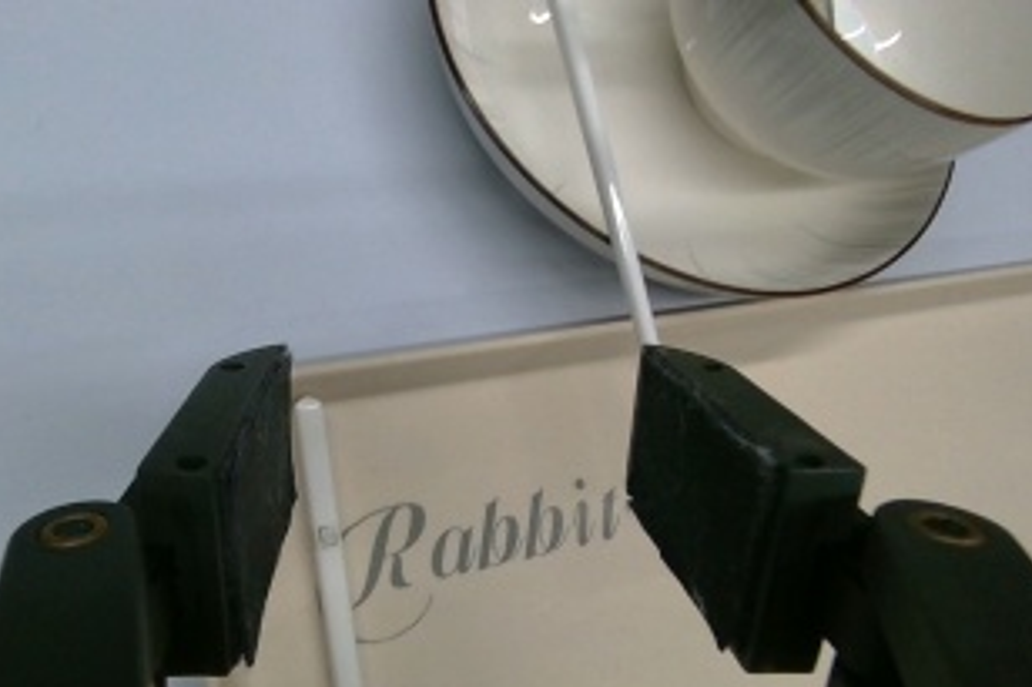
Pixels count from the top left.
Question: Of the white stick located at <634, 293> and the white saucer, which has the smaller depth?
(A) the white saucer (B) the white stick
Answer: (B) the white stick

